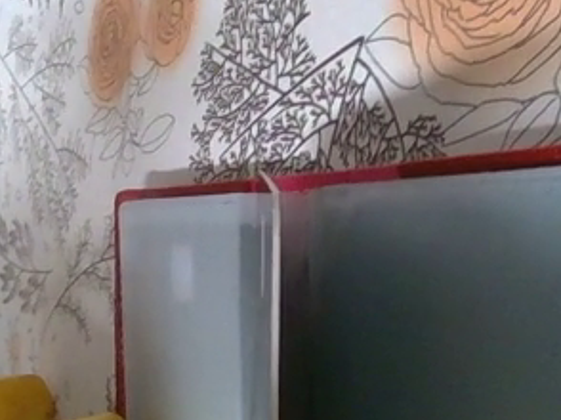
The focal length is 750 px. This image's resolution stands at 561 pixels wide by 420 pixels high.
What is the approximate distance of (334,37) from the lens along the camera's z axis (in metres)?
0.13

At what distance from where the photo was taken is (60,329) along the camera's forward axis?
0.823 feet

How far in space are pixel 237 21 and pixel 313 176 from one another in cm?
5.1

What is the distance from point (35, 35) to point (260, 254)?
211 millimetres

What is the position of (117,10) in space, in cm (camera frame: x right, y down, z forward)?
(-4.9, -5.9, 22.3)

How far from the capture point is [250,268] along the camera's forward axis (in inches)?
5.01

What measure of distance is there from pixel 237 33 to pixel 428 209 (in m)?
0.08

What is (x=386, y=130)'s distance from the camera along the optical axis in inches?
4.72

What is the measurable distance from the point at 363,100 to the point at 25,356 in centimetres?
20.7

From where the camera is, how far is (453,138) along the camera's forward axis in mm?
108

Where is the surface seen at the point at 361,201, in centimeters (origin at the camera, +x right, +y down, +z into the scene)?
(1.1, -0.1, 10.7)

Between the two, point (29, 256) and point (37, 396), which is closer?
point (37, 396)

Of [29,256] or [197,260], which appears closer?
[197,260]

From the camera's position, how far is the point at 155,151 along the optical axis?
194mm

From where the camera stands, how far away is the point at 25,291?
11.32 inches

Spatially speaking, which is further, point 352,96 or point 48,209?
point 48,209

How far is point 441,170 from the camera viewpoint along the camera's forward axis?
0.10 meters

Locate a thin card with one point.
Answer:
(271,331)
